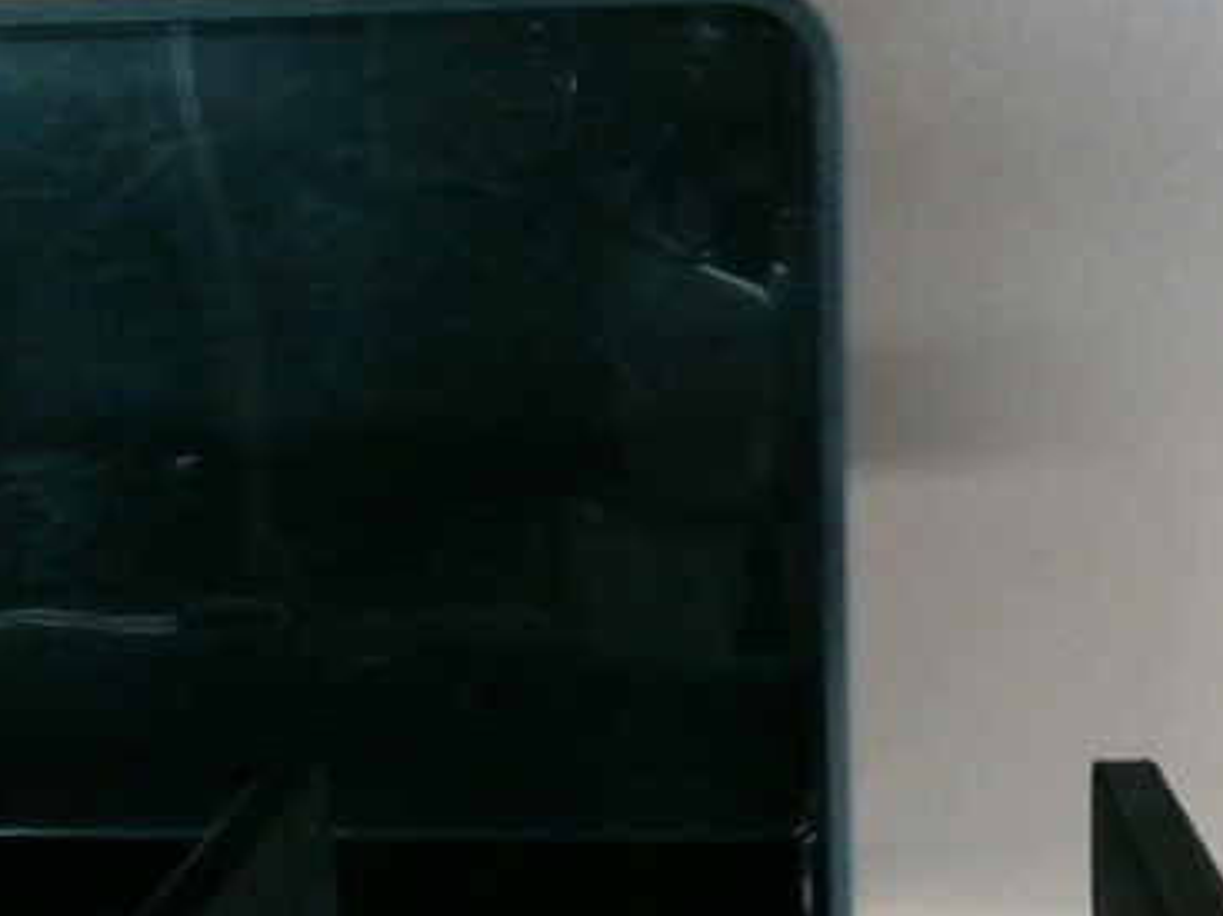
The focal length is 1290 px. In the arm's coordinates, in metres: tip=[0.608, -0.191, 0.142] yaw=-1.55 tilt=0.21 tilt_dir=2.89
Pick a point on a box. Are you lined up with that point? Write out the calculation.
Box: at (244, 384)
Going straight down, the gripper lands at: (779, 377)
Gap right in the image ≈ -0.129 m
Gap up in the image ≈ -0.003 m
Image right, in the arm's axes = (cos(yaw), sin(yaw)) = (cos(-1.55), sin(-1.55)) = (0.021, -1.000)
Image up, in the arm's axes = (-sin(yaw), cos(yaw)) = (1.000, 0.021)
Move = gap right × image right + gap up × image up = -0.129 × (0.021, -1.000) + (-0.003) × (1.000, 0.021) = (-0.006, 0.129) m
New position = tip + move = (0.608, -0.191) + (-0.006, 0.129) = (0.602, -0.062) m
Distance to move = √((-0.006)² + 0.129²) = 0.129 m
Lined up (within 0.02 m)? 0.129 ≥ 0.02, so no
